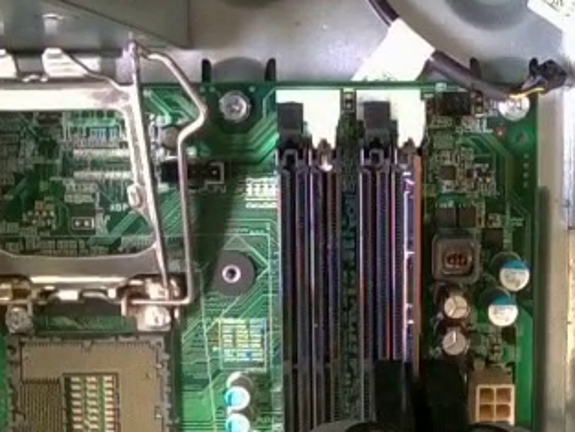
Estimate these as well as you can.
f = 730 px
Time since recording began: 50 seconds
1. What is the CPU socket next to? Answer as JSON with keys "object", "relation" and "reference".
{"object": "CPU socket", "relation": "to the left of", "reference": "memory slots"}
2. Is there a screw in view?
Yes, there is a screw in view.
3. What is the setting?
It is the inside of a metal computer case with a green circuit board.
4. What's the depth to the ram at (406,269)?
178 millimetres.
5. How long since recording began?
50 seconds
